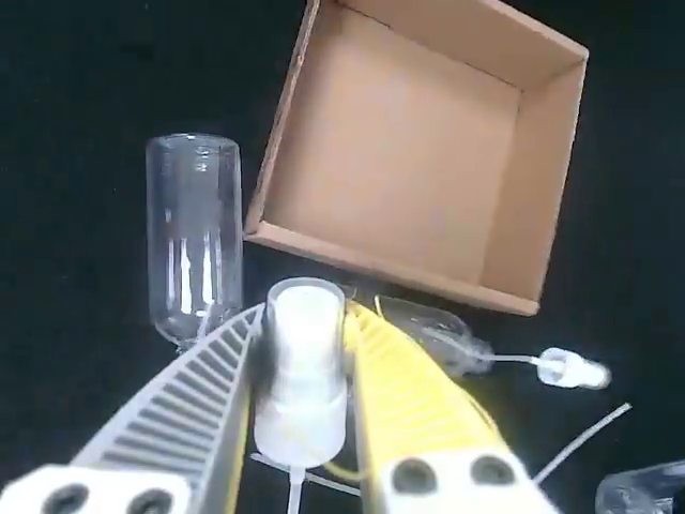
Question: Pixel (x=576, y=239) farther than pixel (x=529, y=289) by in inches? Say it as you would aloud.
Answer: Two inches

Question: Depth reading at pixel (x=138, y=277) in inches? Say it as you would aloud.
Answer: Ten inches

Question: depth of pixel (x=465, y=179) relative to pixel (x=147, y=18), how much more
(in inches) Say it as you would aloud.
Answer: Two inches

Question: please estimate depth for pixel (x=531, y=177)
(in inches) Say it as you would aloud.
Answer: Twelve inches

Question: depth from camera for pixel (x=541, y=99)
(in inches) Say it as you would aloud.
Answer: Twelve inches

